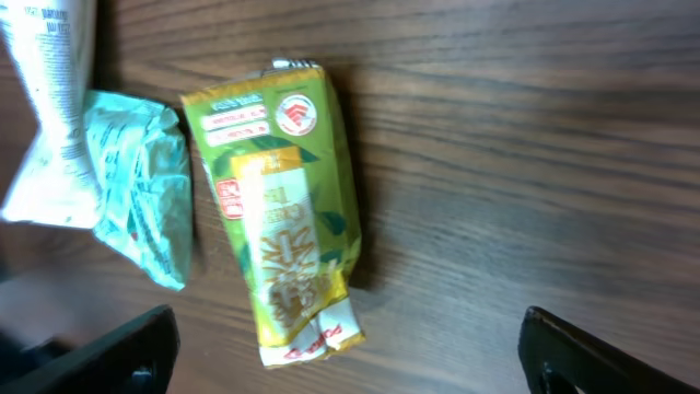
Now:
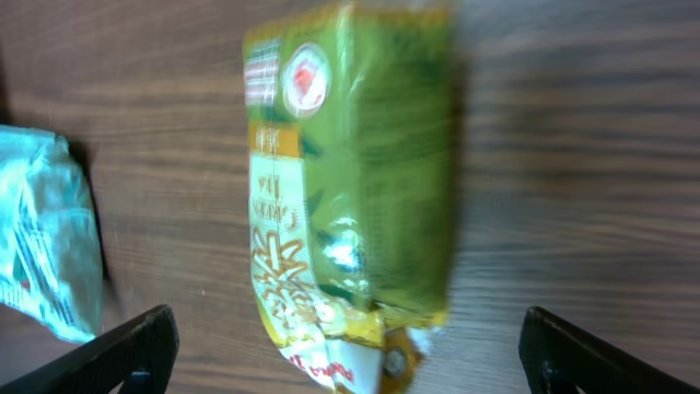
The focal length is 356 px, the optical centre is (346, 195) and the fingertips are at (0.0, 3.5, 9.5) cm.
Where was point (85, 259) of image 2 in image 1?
[181, 218]
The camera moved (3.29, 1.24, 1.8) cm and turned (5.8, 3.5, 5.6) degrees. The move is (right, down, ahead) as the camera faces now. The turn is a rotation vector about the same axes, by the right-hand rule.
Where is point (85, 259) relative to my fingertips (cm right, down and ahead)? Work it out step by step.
In image 1: (181, 218)
Lens distortion: small
Corrected for the turn = (181, 218) rotated by (-5.8, -3.5, -5.6) degrees = (156, 274)
Parallax in x = 156 - 85 = 71 px
Pixels from centre = 156 - 346 = -190 px
Depth = (focal length · move right - pixels from centre · move ahead) / parallax = (356 · 3.29 - (-190) · 1.8) / 71 = (1171.24 - (-342)) / 71 = 1513.24 / 71 = 21.3 cm
Right of the camera ≈ -15.8 cm
Down from the camera ≈ 3.9 cm
Offset = (right, down, depth) - fingertips = (-15.8, 3.9, 21.3) - (0.0, 3.5, 9.5) = (-15.8, 0.4, 11.8) cm
Would closing now pinch that exact spot? no
